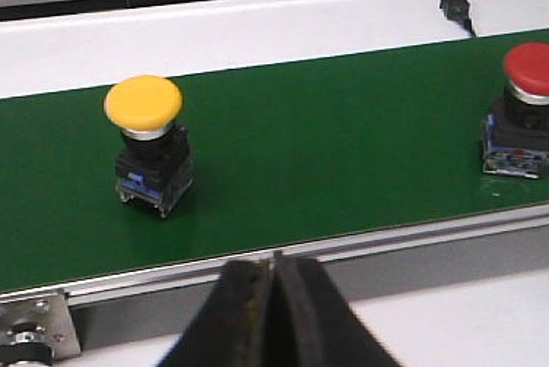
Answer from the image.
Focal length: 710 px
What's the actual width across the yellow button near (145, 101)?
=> 3.7cm
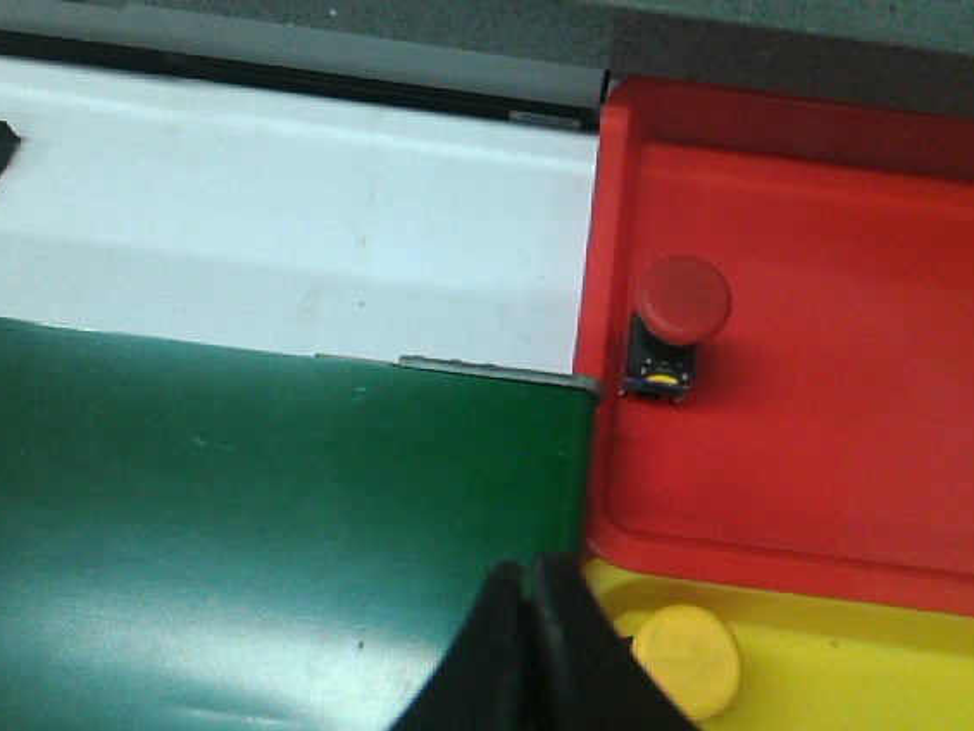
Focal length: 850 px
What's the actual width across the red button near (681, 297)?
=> 3.6cm
